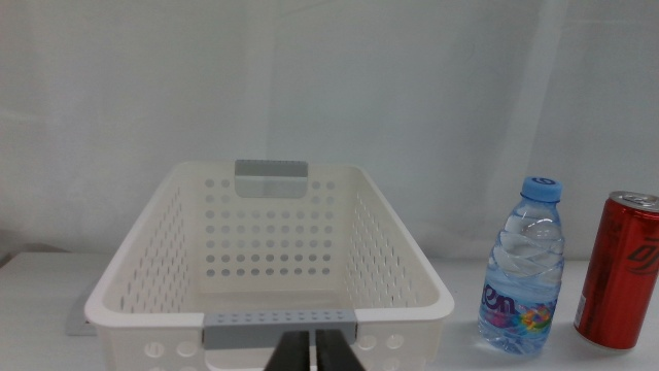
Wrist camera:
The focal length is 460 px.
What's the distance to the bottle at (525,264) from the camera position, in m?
Roughly 0.404m.

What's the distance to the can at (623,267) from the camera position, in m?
Roughly 0.425m.

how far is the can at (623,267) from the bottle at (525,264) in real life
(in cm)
roughly 10.0cm

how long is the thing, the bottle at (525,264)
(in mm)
It's about 160mm long.

